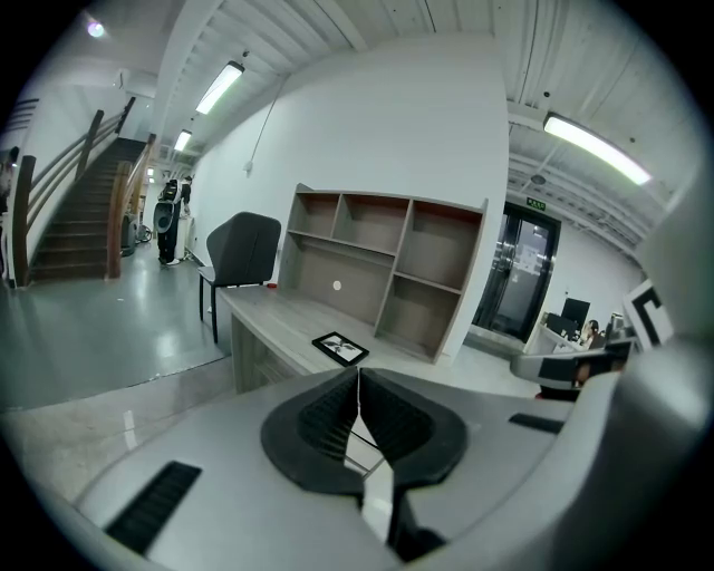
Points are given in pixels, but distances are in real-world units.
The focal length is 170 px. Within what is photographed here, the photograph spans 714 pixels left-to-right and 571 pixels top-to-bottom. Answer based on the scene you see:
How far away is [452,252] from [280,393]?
70.4 centimetres

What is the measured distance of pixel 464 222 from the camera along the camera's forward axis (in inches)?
22.33

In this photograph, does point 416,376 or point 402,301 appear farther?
point 402,301

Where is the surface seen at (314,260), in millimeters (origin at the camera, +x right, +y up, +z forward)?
(-239, 146, 933)

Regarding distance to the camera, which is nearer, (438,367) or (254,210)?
(438,367)

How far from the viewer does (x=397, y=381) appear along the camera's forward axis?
0.271ft

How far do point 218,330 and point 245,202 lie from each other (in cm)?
113.3

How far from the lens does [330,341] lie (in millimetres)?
532

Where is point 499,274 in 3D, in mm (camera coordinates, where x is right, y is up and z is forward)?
(2589, 200, 2492)

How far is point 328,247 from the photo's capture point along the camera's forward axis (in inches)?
34.12

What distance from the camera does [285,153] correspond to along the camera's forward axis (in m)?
1.015

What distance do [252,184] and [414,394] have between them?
1.783 meters

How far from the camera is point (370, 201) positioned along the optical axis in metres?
0.687

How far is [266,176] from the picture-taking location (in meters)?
1.132

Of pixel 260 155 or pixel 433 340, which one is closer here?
pixel 433 340

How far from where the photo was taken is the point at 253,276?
0.929 meters

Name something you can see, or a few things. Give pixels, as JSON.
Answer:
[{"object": "staircase", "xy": [67, 224]}]

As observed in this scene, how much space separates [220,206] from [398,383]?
249.3 centimetres
